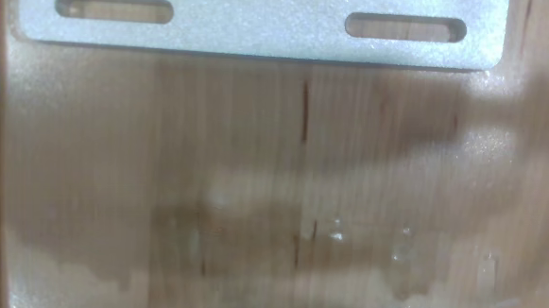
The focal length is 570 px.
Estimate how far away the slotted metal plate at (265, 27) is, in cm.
16.3
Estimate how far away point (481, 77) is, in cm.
17.0
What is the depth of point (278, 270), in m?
0.19
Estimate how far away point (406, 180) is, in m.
0.18
